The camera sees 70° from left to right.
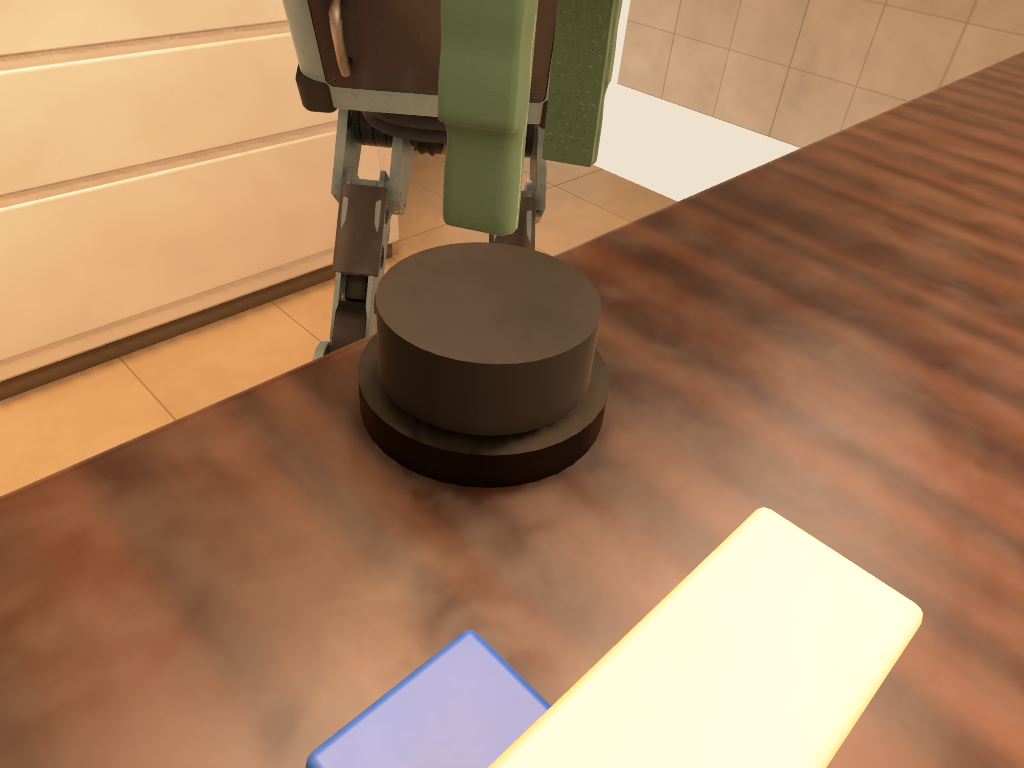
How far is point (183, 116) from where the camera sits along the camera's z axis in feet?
5.107

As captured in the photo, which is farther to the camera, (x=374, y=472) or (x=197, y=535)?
(x=374, y=472)

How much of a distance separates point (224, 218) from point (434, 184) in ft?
3.400

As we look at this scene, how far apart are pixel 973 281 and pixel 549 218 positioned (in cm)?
209.9

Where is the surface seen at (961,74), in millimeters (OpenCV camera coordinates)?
(1645, -1132, 2692)

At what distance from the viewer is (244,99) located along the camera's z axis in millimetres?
1632

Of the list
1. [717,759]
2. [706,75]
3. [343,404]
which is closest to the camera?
[717,759]

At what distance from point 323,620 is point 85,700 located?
2.74 inches

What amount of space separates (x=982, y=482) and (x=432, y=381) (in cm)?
24.0

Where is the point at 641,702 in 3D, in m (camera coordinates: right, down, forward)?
(0.023, 0.057, 0.132)

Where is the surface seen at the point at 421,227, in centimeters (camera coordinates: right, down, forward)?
(-29.2, -50.5, 237.2)

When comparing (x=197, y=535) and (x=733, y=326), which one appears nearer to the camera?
(x=197, y=535)

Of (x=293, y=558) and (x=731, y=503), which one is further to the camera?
(x=731, y=503)

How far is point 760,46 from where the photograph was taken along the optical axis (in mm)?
3172

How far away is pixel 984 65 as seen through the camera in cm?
263.1

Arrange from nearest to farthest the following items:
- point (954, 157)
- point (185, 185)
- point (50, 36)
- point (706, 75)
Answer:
point (954, 157), point (50, 36), point (185, 185), point (706, 75)

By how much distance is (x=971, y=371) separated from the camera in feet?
1.254

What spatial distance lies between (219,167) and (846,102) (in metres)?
2.526

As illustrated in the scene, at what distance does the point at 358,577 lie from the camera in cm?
25.5

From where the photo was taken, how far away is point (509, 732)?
166 millimetres

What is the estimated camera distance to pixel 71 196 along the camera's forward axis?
1478 mm

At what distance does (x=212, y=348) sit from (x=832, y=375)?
168.4 cm

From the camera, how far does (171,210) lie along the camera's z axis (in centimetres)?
163.8
